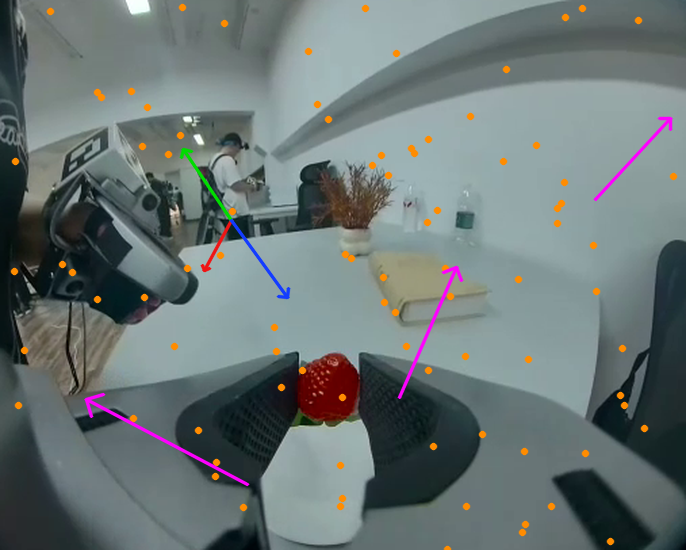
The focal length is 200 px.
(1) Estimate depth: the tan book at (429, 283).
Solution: 32.0 centimetres
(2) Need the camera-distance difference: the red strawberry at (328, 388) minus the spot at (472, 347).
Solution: -14.4 centimetres
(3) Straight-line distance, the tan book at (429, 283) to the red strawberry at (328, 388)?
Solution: 26.8 centimetres
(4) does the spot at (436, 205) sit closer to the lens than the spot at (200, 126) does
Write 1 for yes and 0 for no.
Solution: 1
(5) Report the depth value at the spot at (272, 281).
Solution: 44.2 centimetres
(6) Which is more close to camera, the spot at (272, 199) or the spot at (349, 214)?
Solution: the spot at (349, 214)
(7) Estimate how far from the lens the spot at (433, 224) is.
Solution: 84.3 centimetres
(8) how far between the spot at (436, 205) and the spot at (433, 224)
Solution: 8.3 centimetres
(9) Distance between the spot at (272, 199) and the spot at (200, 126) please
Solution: 352.4 centimetres
